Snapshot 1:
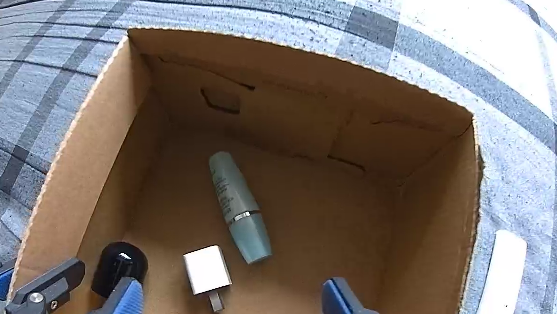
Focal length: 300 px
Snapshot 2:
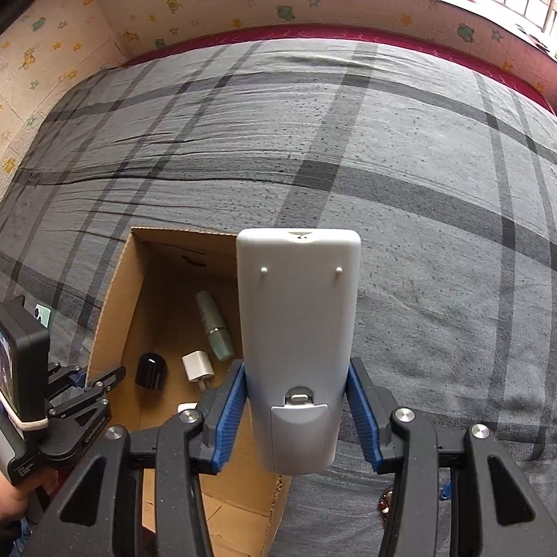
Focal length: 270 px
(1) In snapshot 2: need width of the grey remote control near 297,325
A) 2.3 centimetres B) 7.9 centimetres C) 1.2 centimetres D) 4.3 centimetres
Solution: D) 4.3 centimetres
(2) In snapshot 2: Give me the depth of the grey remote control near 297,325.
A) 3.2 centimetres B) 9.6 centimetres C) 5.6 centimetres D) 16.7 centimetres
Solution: B) 9.6 centimetres
